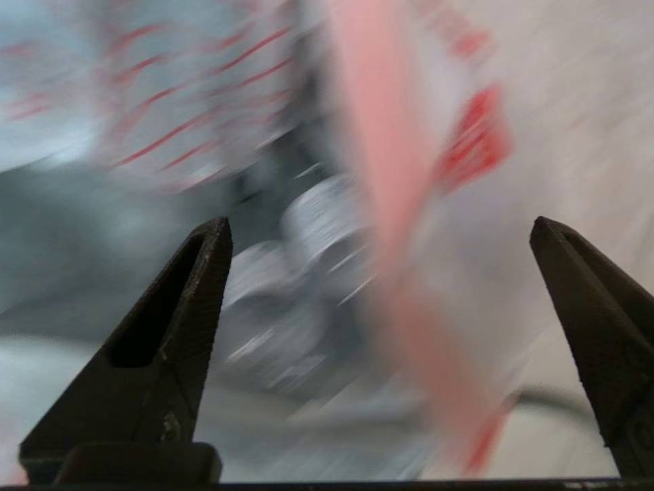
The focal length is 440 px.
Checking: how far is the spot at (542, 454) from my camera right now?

About 17.7 in.

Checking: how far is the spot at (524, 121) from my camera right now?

About 15.2 in.

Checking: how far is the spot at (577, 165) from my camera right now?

About 15.2 in.

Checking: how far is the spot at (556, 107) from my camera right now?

About 14.9 in.

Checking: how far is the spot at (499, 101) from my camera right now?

About 15.2 in.

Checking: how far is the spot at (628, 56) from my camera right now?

About 14.3 in.

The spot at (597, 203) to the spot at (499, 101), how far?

About 5.2 in.

